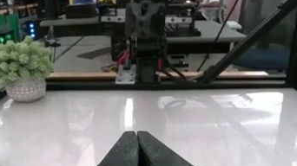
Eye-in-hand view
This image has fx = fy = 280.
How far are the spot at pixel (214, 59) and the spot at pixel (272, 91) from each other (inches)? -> About 15.6 inches.
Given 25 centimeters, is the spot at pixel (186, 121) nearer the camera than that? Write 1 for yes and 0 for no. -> 0
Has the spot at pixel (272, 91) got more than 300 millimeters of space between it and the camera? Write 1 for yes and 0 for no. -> 1
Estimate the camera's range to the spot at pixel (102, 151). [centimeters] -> About 43.7 centimeters.
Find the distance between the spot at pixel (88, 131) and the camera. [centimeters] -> About 49.8 centimeters.
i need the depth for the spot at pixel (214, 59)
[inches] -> About 43.0 inches.
